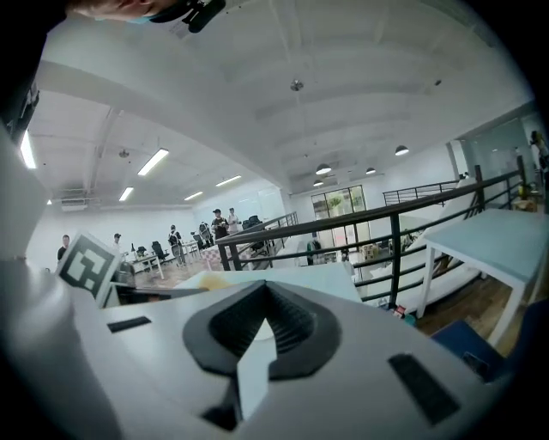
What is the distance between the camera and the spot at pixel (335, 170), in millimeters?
About 5451 millimeters from the camera.
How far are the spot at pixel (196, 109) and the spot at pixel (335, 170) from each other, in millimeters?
My estimate is 6067 millimeters.
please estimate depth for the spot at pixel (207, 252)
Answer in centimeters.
It's about 212.2 centimeters away.
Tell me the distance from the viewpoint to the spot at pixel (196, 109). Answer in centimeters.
Its depth is about 98.0 centimeters.
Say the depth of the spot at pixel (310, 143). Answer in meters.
Its depth is about 4.165 meters.
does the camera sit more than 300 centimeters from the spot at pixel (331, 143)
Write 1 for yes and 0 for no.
1
